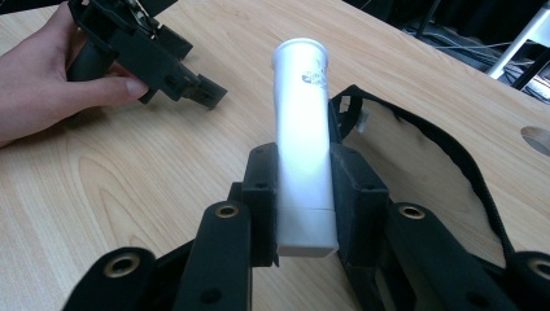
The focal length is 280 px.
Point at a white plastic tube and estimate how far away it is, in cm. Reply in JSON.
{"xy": [306, 217], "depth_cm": 9.1}
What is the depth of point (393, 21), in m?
1.622
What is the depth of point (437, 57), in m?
0.413
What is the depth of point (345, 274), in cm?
19.4
